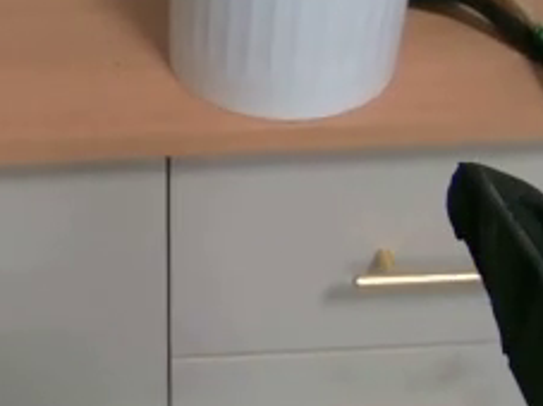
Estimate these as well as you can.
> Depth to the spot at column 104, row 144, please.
0.444 metres
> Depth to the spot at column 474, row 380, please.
0.714 metres
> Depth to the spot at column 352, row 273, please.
0.589 metres
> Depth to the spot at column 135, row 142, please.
0.449 metres
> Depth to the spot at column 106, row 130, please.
0.449 metres
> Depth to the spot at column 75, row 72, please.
0.492 metres
